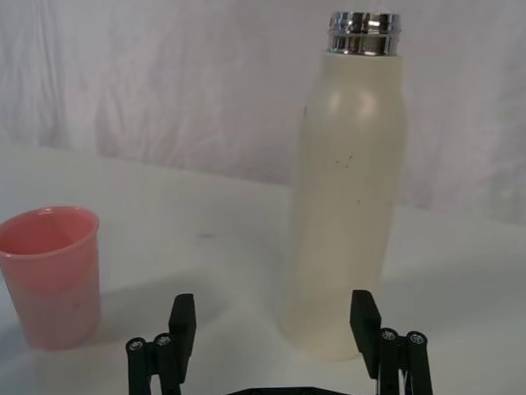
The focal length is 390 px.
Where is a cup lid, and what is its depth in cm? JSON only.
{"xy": [47, 275], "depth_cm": 24.4}
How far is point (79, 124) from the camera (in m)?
0.718
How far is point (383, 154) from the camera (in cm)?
21.7
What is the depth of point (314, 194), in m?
0.228
